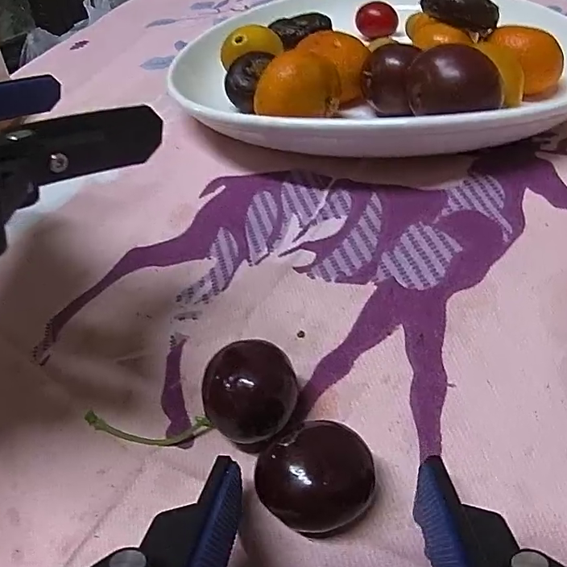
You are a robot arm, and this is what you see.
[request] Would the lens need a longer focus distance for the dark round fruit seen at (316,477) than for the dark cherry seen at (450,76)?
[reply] No.
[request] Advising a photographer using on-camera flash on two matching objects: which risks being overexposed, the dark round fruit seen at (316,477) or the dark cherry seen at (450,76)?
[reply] The dark round fruit.
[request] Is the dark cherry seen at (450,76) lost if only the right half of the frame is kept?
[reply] No.
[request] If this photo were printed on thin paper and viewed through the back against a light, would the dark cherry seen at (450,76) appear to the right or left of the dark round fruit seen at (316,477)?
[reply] Left.
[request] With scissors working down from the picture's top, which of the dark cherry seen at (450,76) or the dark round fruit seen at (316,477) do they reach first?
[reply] The dark cherry.
